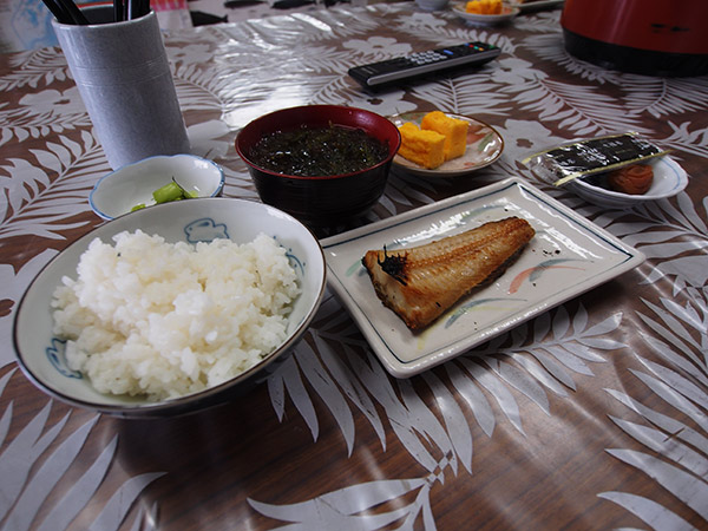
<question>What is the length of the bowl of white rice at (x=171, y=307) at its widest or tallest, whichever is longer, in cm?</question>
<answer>approx. 13.4 cm</answer>
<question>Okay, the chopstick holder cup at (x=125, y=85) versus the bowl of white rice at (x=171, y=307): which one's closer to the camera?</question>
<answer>the bowl of white rice</answer>
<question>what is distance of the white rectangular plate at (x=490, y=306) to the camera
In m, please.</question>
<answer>approx. 0.249 m</answer>
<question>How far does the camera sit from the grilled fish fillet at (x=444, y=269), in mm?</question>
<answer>approx. 253 mm</answer>
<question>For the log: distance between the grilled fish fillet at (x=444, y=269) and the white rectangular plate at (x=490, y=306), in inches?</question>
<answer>approx. 1.2 in</answer>
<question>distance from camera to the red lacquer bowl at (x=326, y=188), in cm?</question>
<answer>approx. 26.3 cm</answer>
